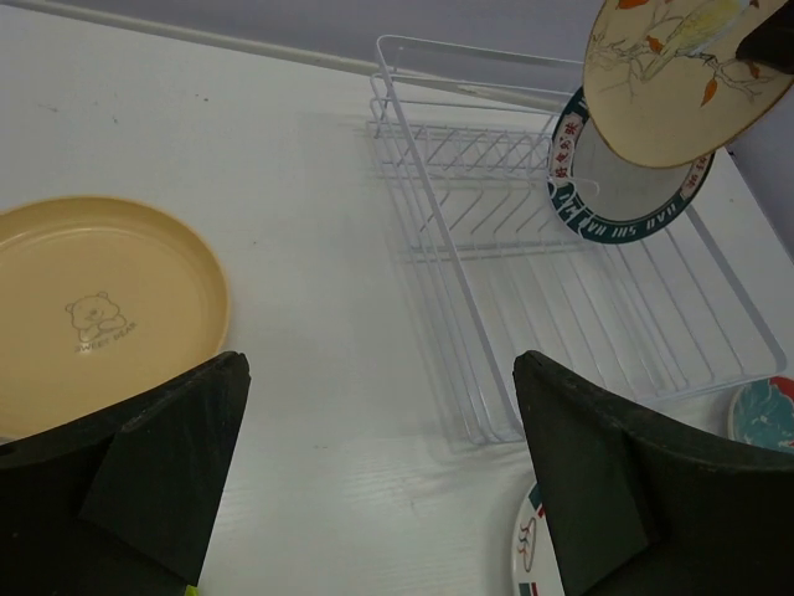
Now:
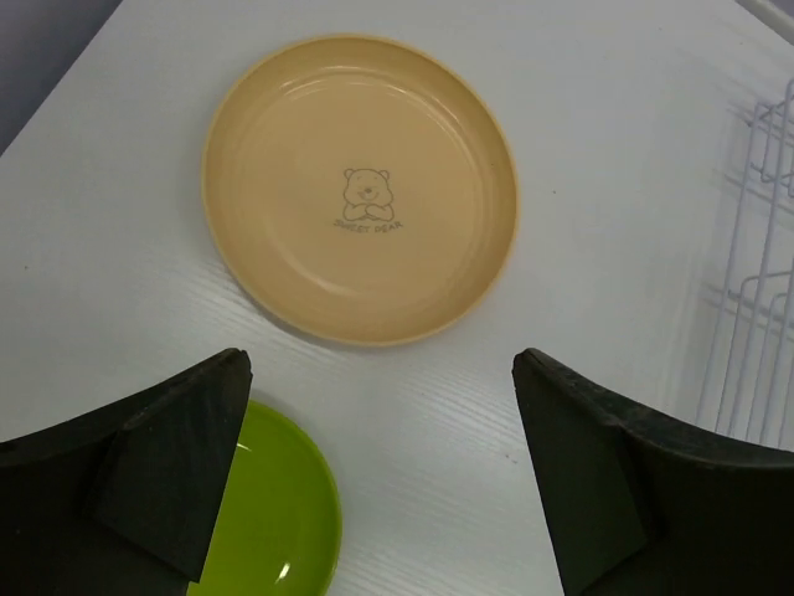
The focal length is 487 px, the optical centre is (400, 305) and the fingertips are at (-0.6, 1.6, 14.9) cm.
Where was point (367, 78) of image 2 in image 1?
[53, 233]
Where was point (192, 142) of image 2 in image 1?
out of view
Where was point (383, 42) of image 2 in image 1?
[57, 200]
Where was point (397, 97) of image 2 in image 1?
[86, 235]
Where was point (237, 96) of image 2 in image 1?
out of view
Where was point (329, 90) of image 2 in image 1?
[18, 255]
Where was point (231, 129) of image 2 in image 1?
out of view
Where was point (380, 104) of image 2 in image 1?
[73, 246]
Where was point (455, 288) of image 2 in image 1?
[203, 347]
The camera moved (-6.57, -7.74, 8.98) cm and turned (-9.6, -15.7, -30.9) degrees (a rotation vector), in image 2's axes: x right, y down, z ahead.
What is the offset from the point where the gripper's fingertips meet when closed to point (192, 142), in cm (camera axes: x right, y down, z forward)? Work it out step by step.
In image 1: out of view, so can't triangulate
Depth by eye ≈ 29.5 cm
Right of the camera ≈ -12.7 cm
Down from the camera ≈ -10.0 cm
Offset = (right, down, depth) - fingertips = (-12.7, -10.0, 29.5) - (-0.6, 1.6, 14.9) = (-12.1, -11.6, 14.6) cm
Between the fingers? no
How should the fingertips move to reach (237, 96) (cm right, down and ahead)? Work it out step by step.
In image 1: out of view, so can't triangulate
Depth by eye ≈ 28.3 cm
Right of the camera ≈ -9.6 cm
Down from the camera ≈ -12.3 cm
Offset = (right, down, depth) - fingertips = (-9.6, -12.3, 28.3) - (-0.6, 1.6, 14.9) = (-9.0, -13.9, 13.4) cm
Between the fingers? no
